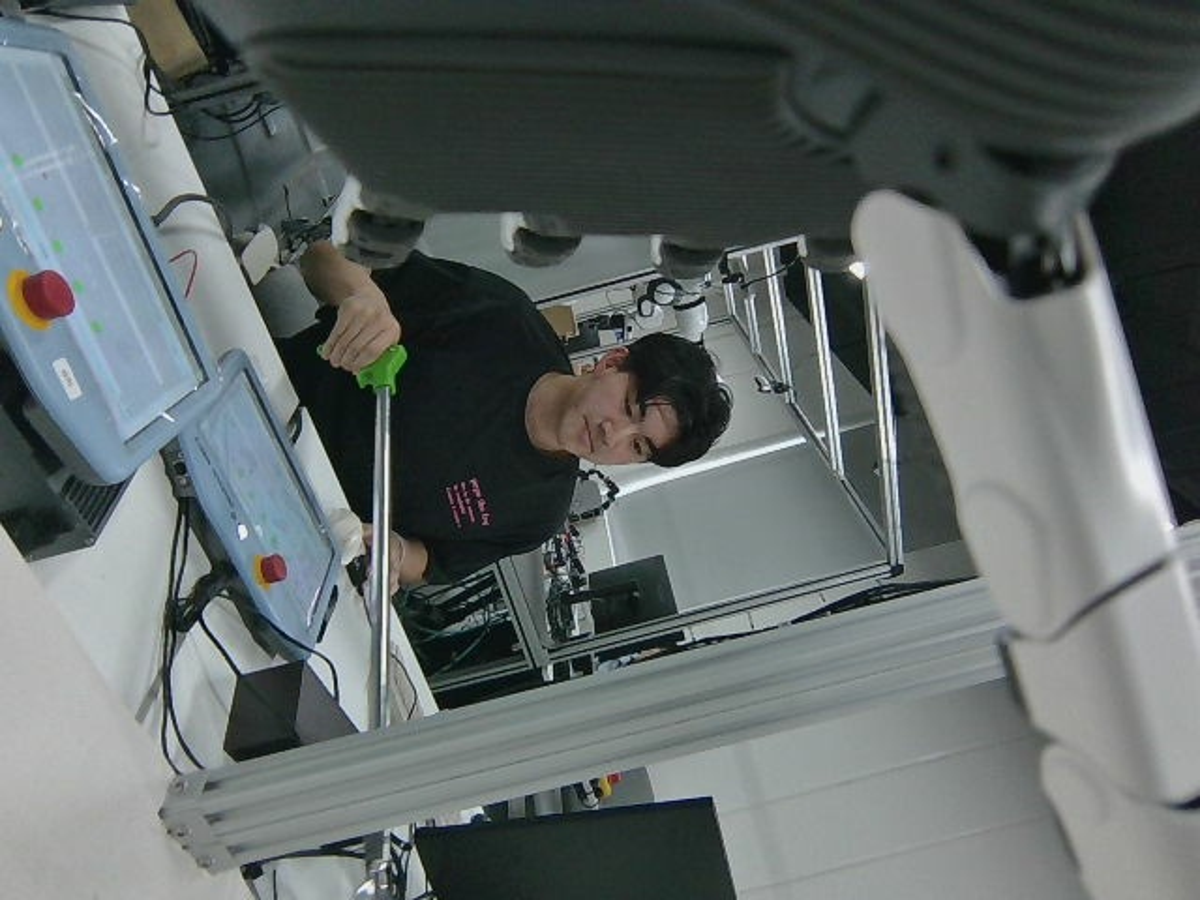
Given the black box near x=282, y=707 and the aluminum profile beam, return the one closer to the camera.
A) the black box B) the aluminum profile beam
B) the aluminum profile beam
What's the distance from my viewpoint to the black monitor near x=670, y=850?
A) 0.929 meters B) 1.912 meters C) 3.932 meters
A) 0.929 meters
